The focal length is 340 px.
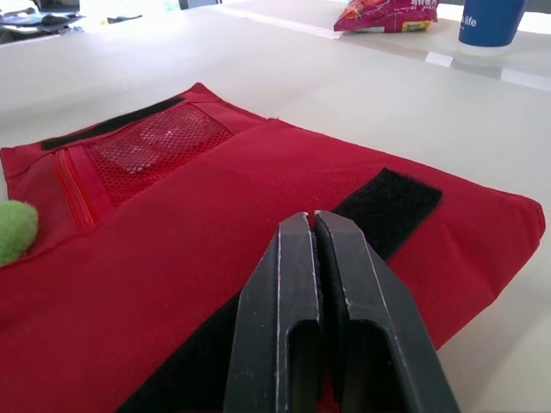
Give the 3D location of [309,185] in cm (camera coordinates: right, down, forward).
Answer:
(1.5, -0.9, 15.0)

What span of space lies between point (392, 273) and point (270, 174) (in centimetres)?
10.3

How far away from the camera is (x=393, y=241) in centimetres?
10.8

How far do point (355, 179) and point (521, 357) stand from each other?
92mm

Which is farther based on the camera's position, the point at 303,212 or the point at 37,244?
the point at 37,244

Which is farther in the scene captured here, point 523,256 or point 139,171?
point 139,171

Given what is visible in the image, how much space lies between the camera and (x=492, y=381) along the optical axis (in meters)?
0.117

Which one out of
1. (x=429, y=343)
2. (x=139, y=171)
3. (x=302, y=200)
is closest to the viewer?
(x=429, y=343)

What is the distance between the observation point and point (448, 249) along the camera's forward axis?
0.117m

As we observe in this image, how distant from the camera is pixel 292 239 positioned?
0.248ft

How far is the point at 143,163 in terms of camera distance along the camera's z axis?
238mm

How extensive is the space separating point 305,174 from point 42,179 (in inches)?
7.58

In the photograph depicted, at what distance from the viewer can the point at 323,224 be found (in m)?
0.082

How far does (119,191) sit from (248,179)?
104 mm

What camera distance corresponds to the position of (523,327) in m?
0.129

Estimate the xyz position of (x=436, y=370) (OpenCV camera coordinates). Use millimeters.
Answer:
(26, 26, 53)

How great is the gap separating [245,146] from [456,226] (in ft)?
0.396

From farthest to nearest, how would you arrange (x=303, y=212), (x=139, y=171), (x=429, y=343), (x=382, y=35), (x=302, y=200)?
(x=382, y=35)
(x=139, y=171)
(x=302, y=200)
(x=303, y=212)
(x=429, y=343)

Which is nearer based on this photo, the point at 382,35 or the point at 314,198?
the point at 314,198

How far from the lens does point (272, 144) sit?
0.647 ft

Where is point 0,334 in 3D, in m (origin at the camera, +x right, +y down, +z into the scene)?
(-0.105, 0.050, 0.126)

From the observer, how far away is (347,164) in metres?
0.161

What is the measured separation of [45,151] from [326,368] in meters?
0.291
